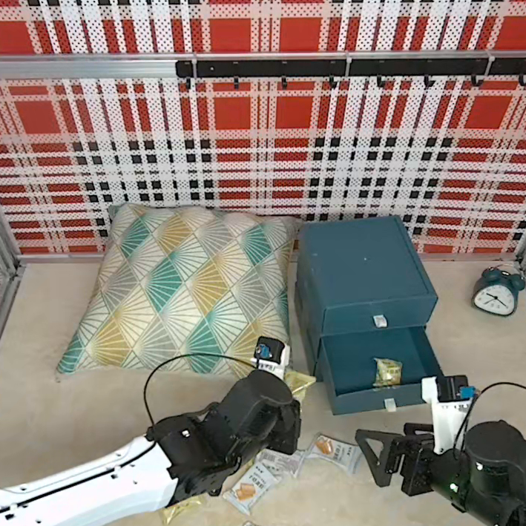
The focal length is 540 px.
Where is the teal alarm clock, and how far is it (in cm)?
(496, 291), 109.9 cm
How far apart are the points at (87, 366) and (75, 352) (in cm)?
3.3
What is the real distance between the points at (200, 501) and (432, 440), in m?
0.398
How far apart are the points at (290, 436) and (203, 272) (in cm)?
38.6
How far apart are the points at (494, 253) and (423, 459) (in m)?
0.800
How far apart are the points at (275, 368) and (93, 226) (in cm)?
71.0
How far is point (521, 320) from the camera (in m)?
1.118
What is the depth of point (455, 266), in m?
1.261
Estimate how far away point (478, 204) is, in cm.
119.7
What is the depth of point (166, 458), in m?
0.549
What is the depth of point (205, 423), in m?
0.616
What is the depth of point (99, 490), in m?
0.497
